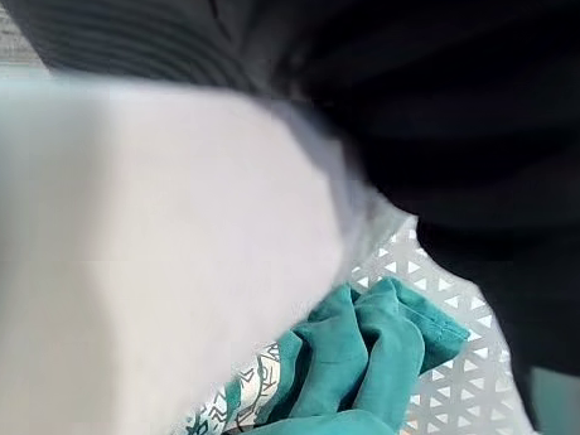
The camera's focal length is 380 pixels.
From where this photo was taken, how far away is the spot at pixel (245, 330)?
6.3 cm
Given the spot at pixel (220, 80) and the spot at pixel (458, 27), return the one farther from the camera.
the spot at pixel (220, 80)
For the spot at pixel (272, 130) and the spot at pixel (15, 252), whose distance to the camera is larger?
the spot at pixel (272, 130)
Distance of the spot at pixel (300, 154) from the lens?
6.5 cm
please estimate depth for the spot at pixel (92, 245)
4.7 cm
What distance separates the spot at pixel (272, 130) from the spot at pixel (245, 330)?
3.3 cm
